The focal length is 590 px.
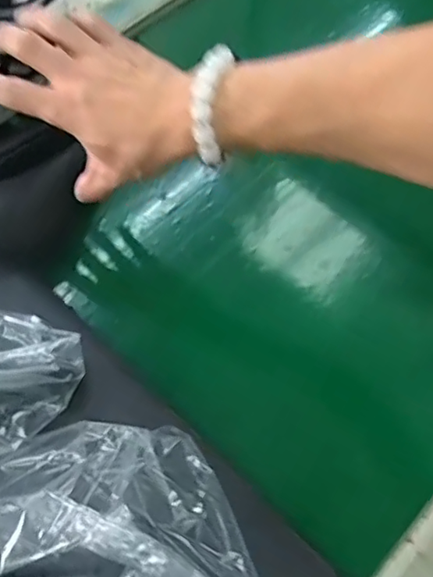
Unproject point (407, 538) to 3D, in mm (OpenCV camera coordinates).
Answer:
(135, 176, 400)

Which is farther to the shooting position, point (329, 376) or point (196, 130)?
point (329, 376)

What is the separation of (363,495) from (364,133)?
64.2cm

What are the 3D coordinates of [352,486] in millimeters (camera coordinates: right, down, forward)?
(191, 279, 805)

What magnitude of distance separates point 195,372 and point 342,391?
0.199m

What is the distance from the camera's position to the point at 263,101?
0.316m

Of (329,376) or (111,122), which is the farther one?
(329,376)

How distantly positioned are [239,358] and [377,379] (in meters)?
0.191

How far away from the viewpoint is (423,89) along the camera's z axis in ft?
0.864

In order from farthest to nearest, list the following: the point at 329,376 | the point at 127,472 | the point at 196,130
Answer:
the point at 329,376, the point at 127,472, the point at 196,130

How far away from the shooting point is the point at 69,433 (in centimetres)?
40.2

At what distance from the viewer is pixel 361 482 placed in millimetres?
800

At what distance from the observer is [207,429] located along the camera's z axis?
0.818m

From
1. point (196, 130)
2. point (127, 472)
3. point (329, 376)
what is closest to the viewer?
point (196, 130)

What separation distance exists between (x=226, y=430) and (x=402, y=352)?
0.266 m

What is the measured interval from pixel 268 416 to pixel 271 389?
1.63 inches

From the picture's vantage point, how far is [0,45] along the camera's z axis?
1.318 ft

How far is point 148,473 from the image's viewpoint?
1.259 feet

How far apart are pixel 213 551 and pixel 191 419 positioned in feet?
1.416

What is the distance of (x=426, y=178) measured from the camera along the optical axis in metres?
0.297

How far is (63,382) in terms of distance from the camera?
391mm

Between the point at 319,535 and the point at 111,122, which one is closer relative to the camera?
the point at 111,122

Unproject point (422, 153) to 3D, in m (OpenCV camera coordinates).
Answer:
(0.099, -0.064, 0.285)
